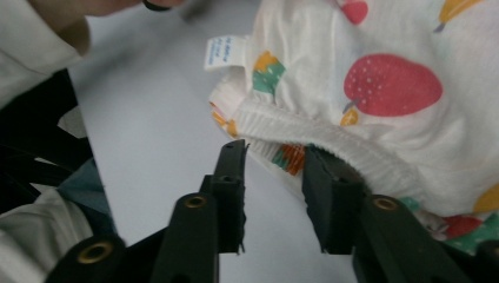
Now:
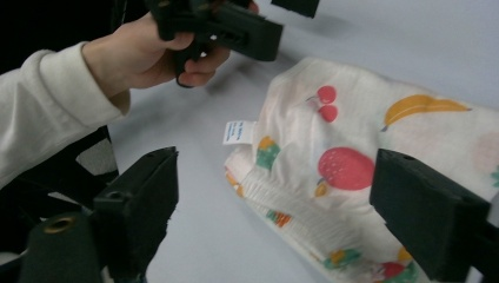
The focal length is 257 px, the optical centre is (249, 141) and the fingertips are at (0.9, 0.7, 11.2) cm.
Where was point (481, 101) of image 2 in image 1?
out of view
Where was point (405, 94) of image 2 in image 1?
out of view
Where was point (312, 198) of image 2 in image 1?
[340, 126]
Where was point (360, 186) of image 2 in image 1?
[413, 109]
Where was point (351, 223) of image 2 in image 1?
[403, 160]
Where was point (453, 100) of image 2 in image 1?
out of view
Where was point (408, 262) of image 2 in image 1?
[489, 214]
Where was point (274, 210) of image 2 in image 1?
[285, 144]
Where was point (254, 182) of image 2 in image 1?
[252, 111]
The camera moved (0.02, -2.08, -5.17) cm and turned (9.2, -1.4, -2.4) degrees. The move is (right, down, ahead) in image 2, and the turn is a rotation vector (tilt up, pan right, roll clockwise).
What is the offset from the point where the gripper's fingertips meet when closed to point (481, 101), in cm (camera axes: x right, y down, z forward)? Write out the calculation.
Same point in image 1: out of view, so can't triangulate
Depth ≈ 16.2 cm
Right of the camera ≈ 14.8 cm
Down from the camera ≈ -2.6 cm
Offset = (right, down, depth) - fingertips = (14.8, -2.6, 16.2) - (0.9, 0.7, 11.2) = (13.9, -3.3, 5.0) cm
Is that point where the fingertips would close? no
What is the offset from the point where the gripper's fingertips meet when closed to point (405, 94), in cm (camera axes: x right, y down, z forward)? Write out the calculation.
Same point in image 1: out of view, so can't triangulate
Depth ≈ 16.7 cm
Right of the camera ≈ 10.3 cm
Down from the camera ≈ -3.0 cm
Offset = (right, down, depth) - fingertips = (10.3, -3.0, 16.7) - (0.9, 0.7, 11.2) = (9.4, -3.7, 5.5) cm
Is that point where the fingertips would close? no
